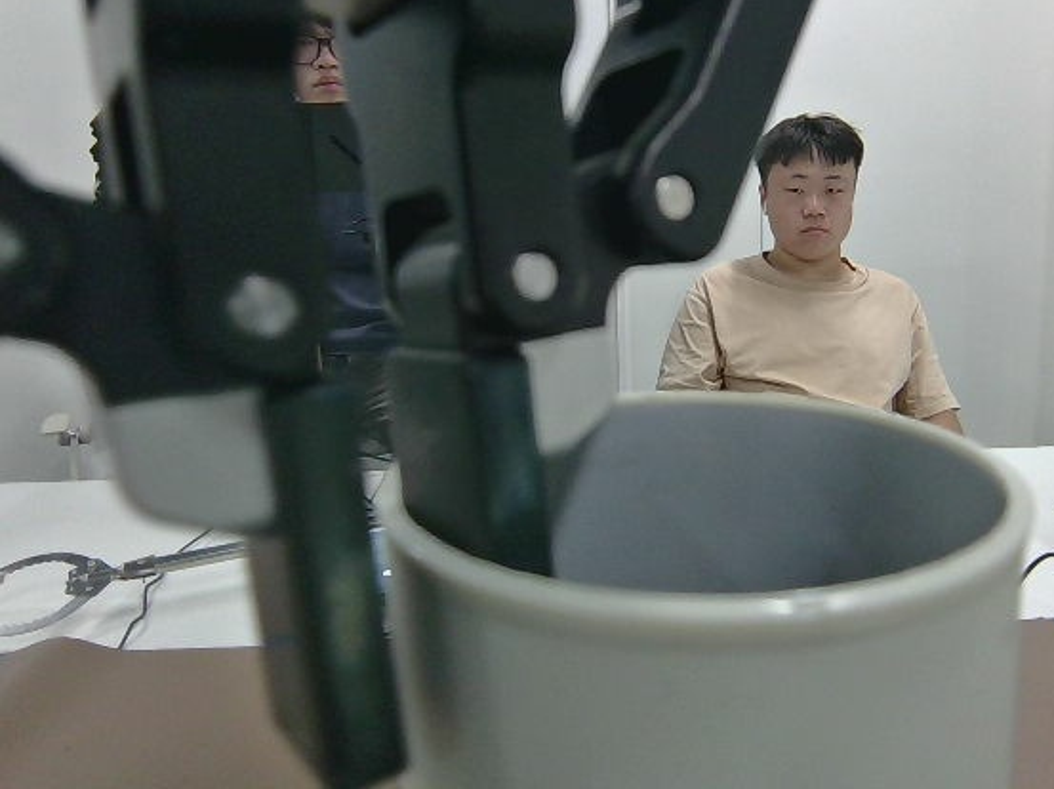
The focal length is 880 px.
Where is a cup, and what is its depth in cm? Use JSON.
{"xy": [776, 606], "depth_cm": 8.4}
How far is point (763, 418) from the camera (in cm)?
16.4
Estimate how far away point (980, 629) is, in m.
0.097
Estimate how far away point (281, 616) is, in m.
0.107
